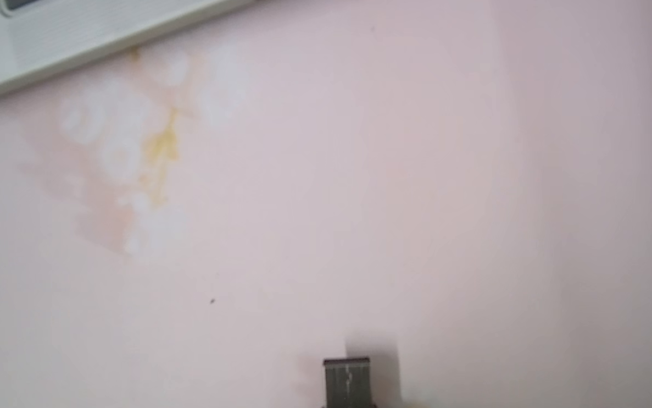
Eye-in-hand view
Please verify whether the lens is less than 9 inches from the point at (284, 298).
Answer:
Yes.
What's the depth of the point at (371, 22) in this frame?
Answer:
3.6 inches.
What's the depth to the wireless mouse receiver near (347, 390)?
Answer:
3.6 inches.
